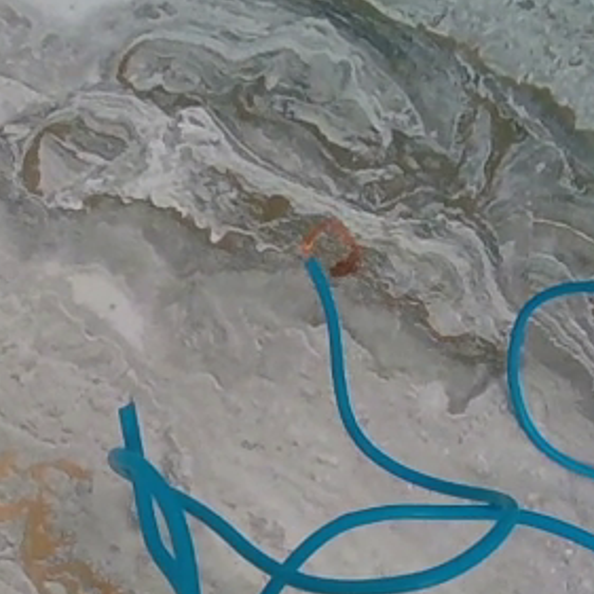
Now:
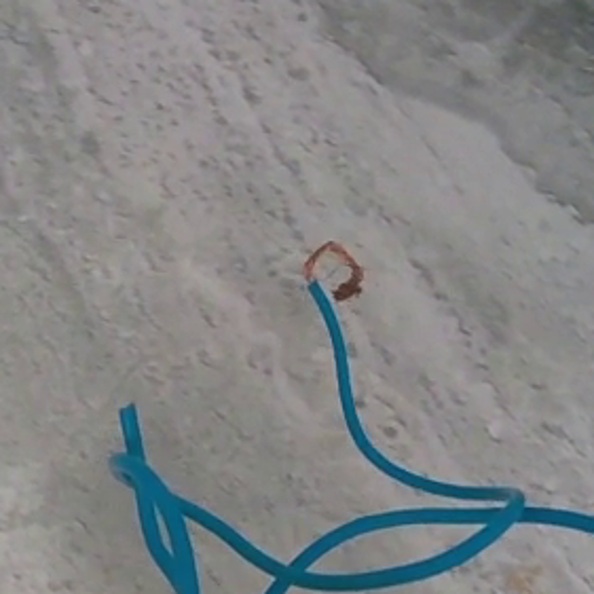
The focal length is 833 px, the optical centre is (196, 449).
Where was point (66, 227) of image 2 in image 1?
out of view
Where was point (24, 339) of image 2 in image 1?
out of view
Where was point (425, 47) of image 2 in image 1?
out of view
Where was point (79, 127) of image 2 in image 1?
out of view
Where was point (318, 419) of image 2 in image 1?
out of view
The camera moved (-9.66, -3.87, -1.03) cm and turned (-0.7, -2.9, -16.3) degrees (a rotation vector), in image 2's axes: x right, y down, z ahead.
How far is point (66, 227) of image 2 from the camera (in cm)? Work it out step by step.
Match in image 1: out of view, so can't triangulate
Estimated depth ≈ 15.6 cm
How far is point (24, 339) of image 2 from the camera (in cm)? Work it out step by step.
Match in image 1: out of view, so can't triangulate
Estimated depth ≈ 15.4 cm
